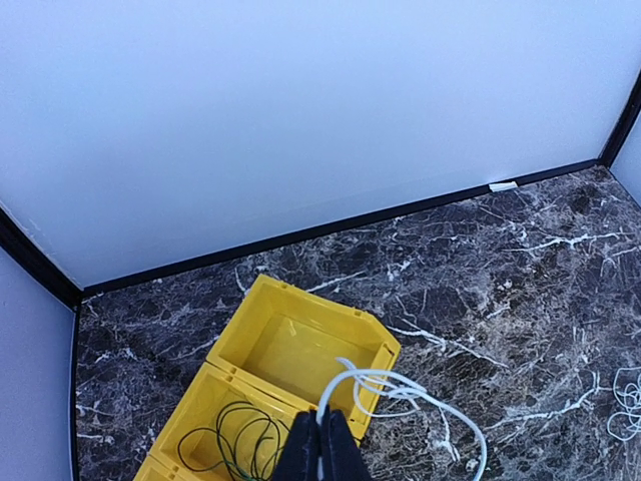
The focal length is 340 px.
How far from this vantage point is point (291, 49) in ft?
1.071

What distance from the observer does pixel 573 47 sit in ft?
1.248

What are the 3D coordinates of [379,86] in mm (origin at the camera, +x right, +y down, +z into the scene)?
(82, -190, 387)

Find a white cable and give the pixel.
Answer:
(398,385)

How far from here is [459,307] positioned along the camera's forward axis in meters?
0.430

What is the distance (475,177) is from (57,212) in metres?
0.679

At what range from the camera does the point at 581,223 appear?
0.493m

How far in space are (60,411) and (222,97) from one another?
0.510 metres

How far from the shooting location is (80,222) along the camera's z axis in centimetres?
41.6

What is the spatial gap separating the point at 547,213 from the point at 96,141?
697mm

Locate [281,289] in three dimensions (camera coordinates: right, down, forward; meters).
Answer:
(-0.034, 0.053, 0.383)

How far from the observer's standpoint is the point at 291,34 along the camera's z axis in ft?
1.026

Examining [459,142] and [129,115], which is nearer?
[129,115]

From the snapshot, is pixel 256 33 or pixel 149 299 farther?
pixel 149 299

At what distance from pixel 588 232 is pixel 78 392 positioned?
0.874m

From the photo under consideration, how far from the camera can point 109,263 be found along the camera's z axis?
1.622 feet

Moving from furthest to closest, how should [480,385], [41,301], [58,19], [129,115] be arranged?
1. [41,301]
2. [480,385]
3. [129,115]
4. [58,19]

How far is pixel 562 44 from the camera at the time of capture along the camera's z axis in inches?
14.75
